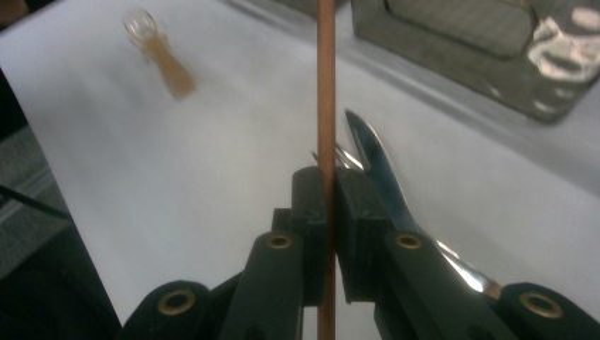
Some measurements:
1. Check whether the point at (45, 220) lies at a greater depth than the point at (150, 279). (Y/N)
Y.
